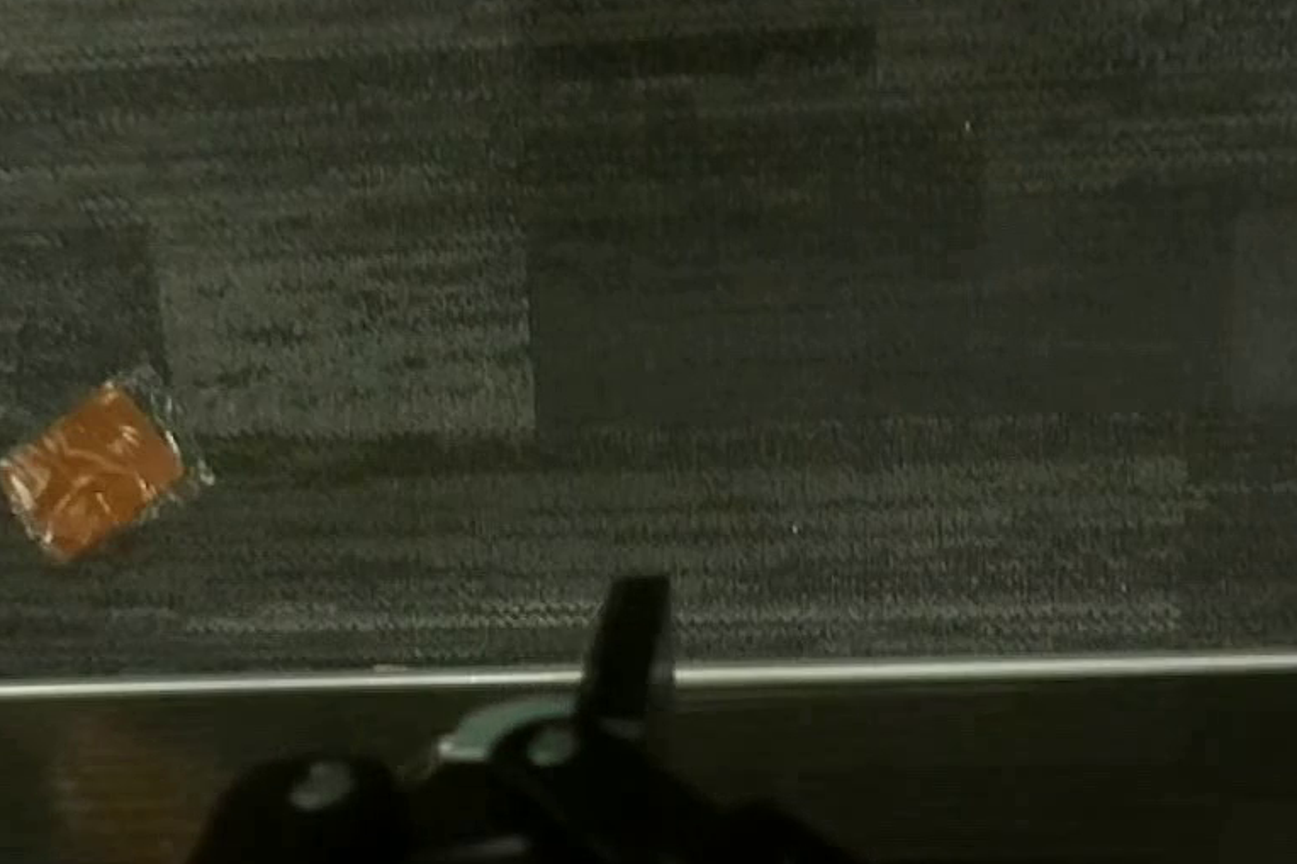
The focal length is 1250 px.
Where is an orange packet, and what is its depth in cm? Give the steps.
Position in the image: (92, 472)
Edges: (66, 410), (130, 528)
Apparent size = sqrt((130 - 66)**2 + (528 - 410)**2) = 134 px
Physical size ~ 11.0 cm
Distance = focal length * physical size / apparent size = 1250 * 11.0 / 134 = 102.6 cm
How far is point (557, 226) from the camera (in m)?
0.973
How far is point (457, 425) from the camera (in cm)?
99.9
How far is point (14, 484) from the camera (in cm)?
105.0
